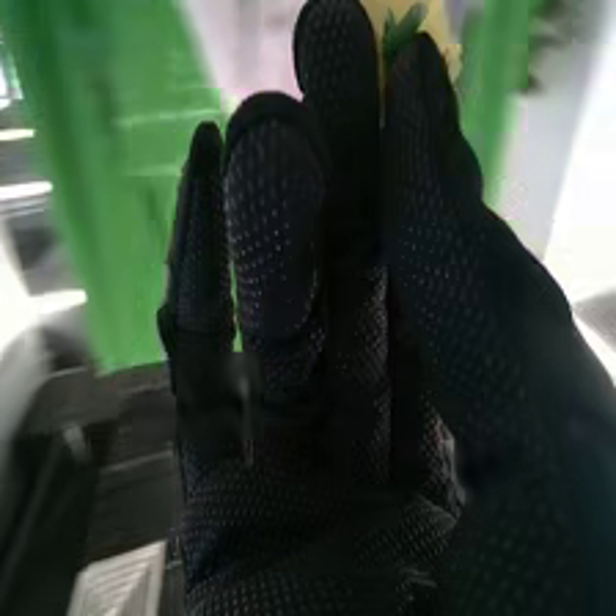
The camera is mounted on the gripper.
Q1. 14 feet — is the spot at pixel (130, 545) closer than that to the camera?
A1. Yep

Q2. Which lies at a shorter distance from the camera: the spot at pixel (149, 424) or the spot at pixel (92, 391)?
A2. The spot at pixel (149, 424)

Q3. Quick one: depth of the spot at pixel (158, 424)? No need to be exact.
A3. 7 feet

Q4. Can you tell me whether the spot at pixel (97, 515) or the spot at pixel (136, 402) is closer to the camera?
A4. The spot at pixel (97, 515)

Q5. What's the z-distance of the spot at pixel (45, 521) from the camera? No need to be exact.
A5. 7 feet

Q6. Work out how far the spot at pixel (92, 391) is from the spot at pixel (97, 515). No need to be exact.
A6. 3 feet

